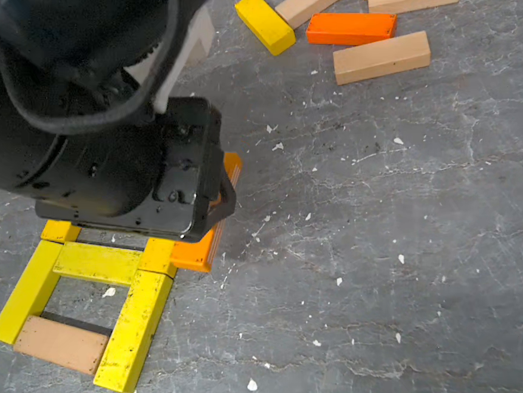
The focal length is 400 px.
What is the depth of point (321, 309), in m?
0.30
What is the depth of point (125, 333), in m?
0.32
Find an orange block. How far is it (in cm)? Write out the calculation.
Location: (336, 28)
Edges: (307, 28), (395, 30)
Size in pixels = sqrt((395 - 307)^2 + (30 - 28)^2) = 88 px
Actual size ≈ 9.2 cm
Distance = focal length * actual size / size in pixels = 400 * 9.2 / 88 = 41.8 cm
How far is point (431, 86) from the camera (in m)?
0.37
